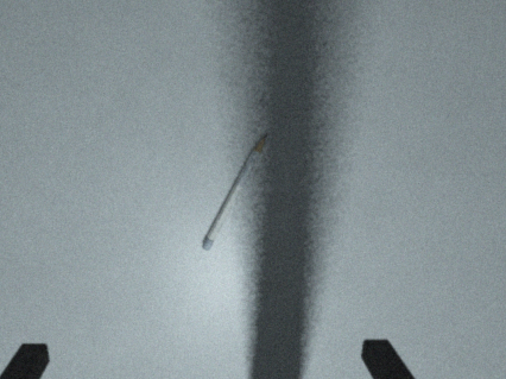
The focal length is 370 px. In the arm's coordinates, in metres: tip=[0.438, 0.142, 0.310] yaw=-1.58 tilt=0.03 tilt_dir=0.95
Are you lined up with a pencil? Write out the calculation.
Pencil: at (233, 195)
Going straight down, the gripper lands at: (211, 175)
Gap right in the picture ~ 0.019 m
Gap up in the picture ~ -0.016 m
Picture right, in the arm's axes = (cos(yaw), sin(yaw)) = (cos(-1.58), sin(-1.58)) = (-0.009, -1.000)
Picture up, in the arm's axes = (-sin(yaw), cos(yaw)) = (1.000, -0.009)
Move = gap right * picture right + gap up * picture up = 0.019 * (-0.009, -1.000) + (-0.016) * (1.000, -0.009) = (-0.016, -0.019) m
New position = tip + move = (0.438, 0.142) + (-0.016, -0.019) = (0.422, 0.123) m
Length of the move = sqrt((-0.016)**2 + (-0.019)**2) = 0.025 m
Lined up (within 0.02 m)? 0.025 >= 0.02, so no
